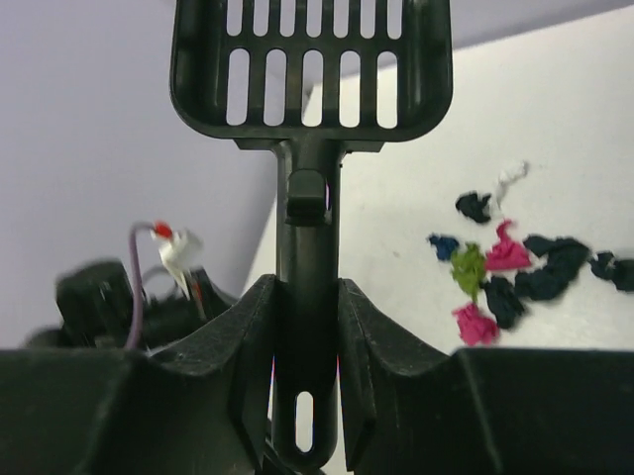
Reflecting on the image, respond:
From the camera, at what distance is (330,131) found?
0.133 meters

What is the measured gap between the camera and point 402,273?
1.911ft

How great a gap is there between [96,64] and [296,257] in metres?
0.789

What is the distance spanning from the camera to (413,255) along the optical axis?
1.895 ft

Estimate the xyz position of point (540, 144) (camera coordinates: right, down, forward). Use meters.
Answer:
(0.282, -0.114, 0.484)

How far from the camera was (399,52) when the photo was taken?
154mm

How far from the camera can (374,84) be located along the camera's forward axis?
15.2cm

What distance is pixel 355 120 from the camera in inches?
30.61

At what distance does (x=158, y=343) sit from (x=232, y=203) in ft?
1.657

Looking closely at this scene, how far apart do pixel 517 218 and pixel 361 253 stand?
0.840ft

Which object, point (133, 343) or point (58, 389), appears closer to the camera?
point (58, 389)

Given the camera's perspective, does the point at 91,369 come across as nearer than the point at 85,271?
Yes

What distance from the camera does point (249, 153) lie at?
93.3 centimetres

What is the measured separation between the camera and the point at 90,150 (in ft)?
2.407

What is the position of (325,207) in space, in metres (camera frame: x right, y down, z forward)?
(0.003, -0.009, 0.128)

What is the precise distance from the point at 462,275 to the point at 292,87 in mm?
412

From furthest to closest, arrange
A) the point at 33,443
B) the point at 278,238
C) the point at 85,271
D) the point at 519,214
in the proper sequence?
the point at 519,214 → the point at 85,271 → the point at 278,238 → the point at 33,443
